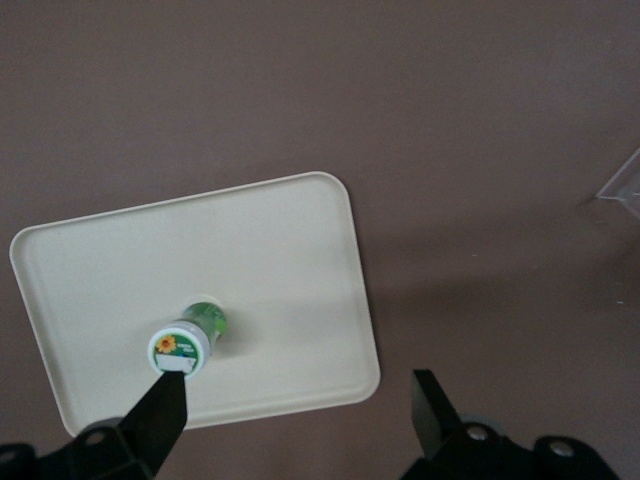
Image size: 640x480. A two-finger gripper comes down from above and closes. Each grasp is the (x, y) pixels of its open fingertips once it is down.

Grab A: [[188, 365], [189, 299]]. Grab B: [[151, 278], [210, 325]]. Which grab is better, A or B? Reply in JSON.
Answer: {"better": "A", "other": "finger_hits_object"}

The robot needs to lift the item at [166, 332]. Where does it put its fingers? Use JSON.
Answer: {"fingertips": [[156, 324], [222, 352]]}

